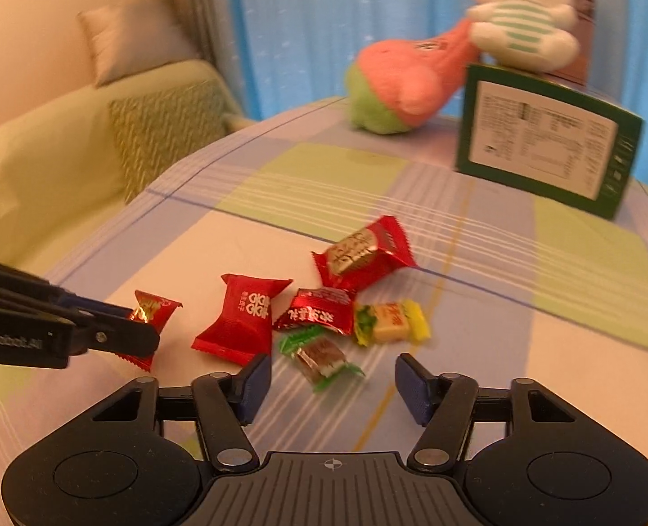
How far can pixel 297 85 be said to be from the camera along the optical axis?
1.046 m

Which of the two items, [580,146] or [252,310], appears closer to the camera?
[252,310]

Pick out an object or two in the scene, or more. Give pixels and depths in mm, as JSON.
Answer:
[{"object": "box", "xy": [545, 151], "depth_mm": 281}]

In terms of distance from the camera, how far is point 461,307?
0.207m

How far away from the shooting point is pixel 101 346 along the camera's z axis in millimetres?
126

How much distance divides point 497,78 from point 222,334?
33.4cm

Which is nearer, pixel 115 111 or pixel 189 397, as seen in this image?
pixel 189 397

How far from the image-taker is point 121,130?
90.6 cm

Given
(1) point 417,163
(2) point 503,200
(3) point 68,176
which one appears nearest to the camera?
(2) point 503,200

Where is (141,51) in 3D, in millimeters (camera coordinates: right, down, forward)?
(-687, -802, 950)

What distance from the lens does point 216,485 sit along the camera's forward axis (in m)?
0.045

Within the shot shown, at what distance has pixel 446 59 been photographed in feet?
1.246

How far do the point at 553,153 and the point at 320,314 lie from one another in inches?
11.49

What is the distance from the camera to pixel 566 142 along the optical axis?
0.263 metres

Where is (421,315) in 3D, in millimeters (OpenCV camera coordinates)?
(58, 31, 195)

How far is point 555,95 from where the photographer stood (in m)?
0.245

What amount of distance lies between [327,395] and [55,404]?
18.6 centimetres

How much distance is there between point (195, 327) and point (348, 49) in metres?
0.875
